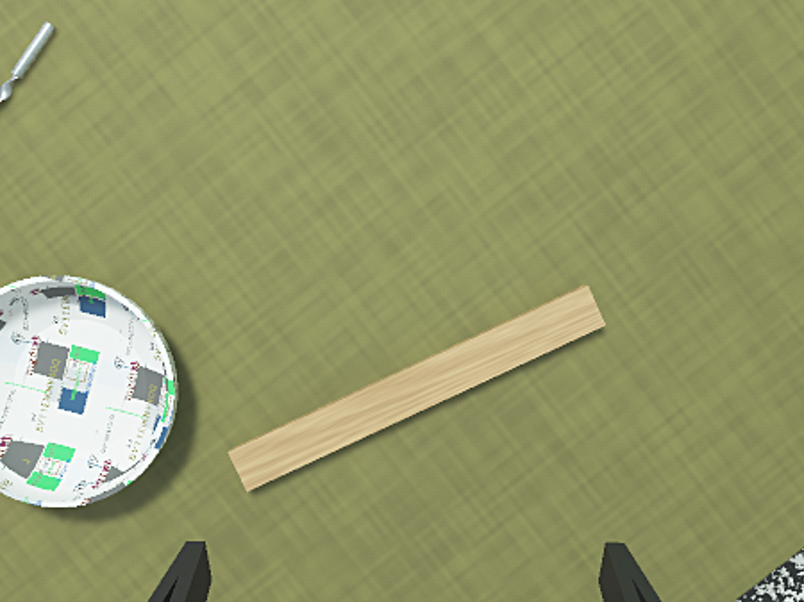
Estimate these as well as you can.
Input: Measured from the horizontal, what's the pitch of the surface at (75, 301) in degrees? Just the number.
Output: 39
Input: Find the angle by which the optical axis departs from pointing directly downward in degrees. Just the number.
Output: 1
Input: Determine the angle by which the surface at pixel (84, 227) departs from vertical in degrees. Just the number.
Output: 90
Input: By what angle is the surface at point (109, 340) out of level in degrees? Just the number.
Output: 1
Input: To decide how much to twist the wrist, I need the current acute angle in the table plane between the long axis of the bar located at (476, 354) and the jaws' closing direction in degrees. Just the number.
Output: 25
